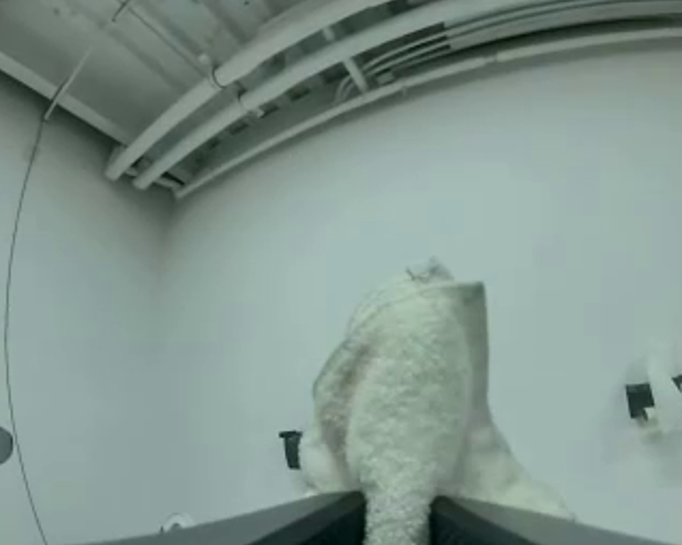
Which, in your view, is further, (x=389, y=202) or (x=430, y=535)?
(x=389, y=202)

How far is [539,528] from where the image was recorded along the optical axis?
0.184 feet

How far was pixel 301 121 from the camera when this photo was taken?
183.8cm

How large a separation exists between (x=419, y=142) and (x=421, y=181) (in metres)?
0.226

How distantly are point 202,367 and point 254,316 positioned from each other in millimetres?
442

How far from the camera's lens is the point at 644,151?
3.027ft

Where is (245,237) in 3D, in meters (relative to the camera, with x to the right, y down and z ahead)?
(-0.532, -0.202, 1.822)

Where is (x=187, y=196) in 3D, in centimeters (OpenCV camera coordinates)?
(-114.1, -58.2, 237.3)

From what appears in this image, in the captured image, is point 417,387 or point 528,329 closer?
point 417,387

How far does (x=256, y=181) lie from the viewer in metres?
1.961

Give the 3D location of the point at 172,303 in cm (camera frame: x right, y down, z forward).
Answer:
(-108.3, 17.2, 200.2)

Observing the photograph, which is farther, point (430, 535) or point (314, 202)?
point (314, 202)

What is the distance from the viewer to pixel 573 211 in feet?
3.272

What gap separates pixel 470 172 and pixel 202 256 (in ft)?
5.192

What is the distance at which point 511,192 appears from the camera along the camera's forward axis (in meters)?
1.145

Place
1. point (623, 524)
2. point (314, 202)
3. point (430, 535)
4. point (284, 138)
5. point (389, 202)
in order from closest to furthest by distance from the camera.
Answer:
point (430, 535) < point (623, 524) < point (389, 202) < point (314, 202) < point (284, 138)

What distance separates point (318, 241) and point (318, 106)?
38.96 inches

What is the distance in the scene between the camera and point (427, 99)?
5.015 feet

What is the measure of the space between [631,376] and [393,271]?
3.067 ft

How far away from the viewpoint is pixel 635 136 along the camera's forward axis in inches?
37.69

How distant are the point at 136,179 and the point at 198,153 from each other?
0.594 meters

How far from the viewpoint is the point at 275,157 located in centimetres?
195.1

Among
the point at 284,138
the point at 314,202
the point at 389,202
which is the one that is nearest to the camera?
the point at 389,202
